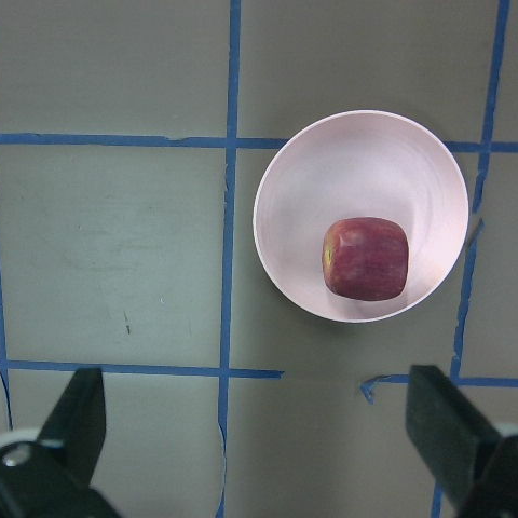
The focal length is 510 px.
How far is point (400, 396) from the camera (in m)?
0.524
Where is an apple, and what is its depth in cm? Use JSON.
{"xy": [364, 248], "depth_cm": 41.8}
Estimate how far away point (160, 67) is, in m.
0.467
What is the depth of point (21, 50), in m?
0.469
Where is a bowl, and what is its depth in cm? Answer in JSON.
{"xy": [362, 162], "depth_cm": 47.3}
